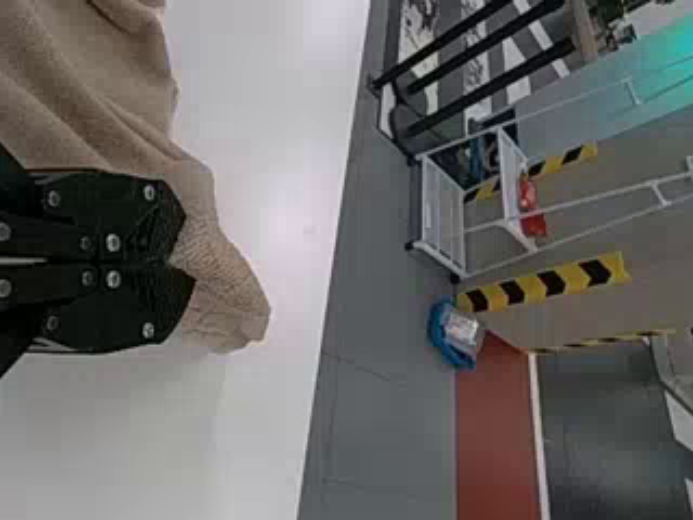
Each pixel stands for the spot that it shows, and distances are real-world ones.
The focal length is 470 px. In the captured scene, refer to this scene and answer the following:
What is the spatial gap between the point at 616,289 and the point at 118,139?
2.19m

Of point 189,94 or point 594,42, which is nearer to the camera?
point 189,94

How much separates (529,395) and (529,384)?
7.1 cm

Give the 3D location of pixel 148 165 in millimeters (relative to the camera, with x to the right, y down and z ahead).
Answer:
(-167, -80, 397)

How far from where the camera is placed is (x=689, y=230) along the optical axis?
1788 mm

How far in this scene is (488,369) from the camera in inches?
98.73

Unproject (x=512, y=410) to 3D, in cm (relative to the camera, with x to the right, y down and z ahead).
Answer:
(91.8, 83.5, 259.0)

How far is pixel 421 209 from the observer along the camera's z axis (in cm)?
231.3

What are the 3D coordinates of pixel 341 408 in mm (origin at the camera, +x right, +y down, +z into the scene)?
(-19, 518, 1645)

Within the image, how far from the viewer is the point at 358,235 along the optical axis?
78.15 inches

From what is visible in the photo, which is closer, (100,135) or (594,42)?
(100,135)

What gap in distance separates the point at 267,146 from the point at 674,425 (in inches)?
265.78

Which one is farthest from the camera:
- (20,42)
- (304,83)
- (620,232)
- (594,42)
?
(594,42)

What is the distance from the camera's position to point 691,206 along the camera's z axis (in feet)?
5.92

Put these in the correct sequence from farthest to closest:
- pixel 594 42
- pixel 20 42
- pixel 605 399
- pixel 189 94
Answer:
pixel 594 42, pixel 605 399, pixel 189 94, pixel 20 42

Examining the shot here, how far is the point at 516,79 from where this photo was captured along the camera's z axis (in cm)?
215.5

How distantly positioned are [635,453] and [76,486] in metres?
4.91

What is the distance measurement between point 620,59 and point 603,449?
275.6cm

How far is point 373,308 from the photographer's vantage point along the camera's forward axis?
1925mm

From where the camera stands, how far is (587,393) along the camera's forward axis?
11.805ft

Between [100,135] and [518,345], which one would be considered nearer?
[100,135]

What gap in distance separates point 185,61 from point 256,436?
407 mm

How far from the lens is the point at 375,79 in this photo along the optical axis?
96.57 inches
